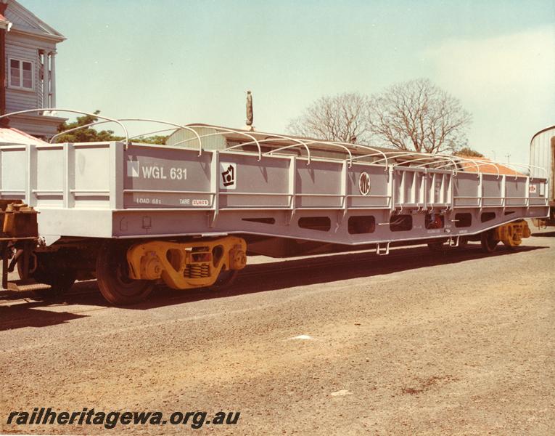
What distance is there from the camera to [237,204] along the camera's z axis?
9773 mm

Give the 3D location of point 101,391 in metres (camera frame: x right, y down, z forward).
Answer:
(-1.39, 1.37, 4.94)

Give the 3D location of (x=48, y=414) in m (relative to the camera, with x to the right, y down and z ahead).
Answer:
(-1.63, 1.40, 4.43)

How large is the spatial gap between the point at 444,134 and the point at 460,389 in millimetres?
52731

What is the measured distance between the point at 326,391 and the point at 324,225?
24.9ft

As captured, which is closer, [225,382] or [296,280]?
[225,382]

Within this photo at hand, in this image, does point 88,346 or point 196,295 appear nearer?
point 88,346

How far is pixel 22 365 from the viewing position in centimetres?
564

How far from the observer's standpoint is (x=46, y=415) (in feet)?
14.5

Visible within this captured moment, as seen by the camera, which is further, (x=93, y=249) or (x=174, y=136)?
(x=174, y=136)

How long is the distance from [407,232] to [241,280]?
4.07 m

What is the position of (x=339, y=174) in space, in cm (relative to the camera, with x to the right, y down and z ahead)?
(115, -82, 1166)

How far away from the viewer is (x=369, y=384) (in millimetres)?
5113

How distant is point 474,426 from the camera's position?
4227mm

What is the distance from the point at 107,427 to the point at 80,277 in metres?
5.37

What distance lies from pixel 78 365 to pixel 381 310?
4.13m

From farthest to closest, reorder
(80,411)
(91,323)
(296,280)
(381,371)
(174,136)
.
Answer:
(174,136) > (296,280) > (91,323) > (381,371) > (80,411)

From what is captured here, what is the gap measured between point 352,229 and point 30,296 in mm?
6471

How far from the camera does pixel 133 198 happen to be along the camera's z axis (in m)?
8.33

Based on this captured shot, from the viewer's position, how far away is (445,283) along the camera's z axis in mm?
10680

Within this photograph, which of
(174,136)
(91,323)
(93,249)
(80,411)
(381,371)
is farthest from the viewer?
(174,136)

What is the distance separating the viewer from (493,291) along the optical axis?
32.3 ft

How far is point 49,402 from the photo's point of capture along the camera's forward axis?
4676 millimetres
